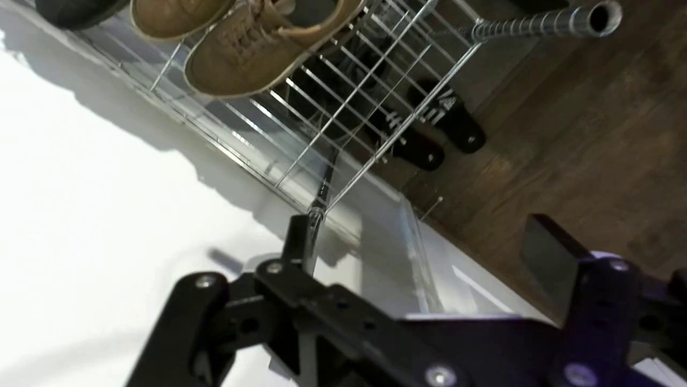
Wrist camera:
(1) In the actual world, pixel (617, 275) is how far from pixel (153, 105)? Reply in plain English.
Solution: The straight-line distance between pixel (617, 275) and pixel (153, 105) is 69.9 centimeters.
(2) Along the viewing direction, how far away is pixel (617, 275)? Reply in plain English.
Solution: Pixel (617, 275) has a depth from the camera of 11.1 centimeters.
(3) In this picture, how far from the camera is pixel (547, 169)? Reply in plain English.
Solution: The estimated depth of pixel (547, 169) from the camera is 123.1 centimeters.
(4) Which of pixel (601, 60) and pixel (138, 241) is the camera farther from? Reply in plain English.
Solution: Between pixel (601, 60) and pixel (138, 241), the object deeper in the scene is pixel (601, 60).
(5) Tell me the distance from the viewpoint to pixel (515, 98). Reply in plain English.
Solution: From the look of it, pixel (515, 98) is 115.8 centimeters from the camera.
(6) Give me the range from the camera to pixel (153, 105). Reply in plain English.
Solution: Pixel (153, 105) is at a depth of 65.9 centimeters.
(7) Would you say pixel (531, 180) lies more than 60 centimeters from where the camera is? Reply YES or NO.
Solution: YES
(8) What's the spatial distance between pixel (138, 241) and pixel (531, 180)? Reply in plain English.
Solution: A straight line from pixel (138, 241) to pixel (531, 180) would be 116.1 centimeters long.
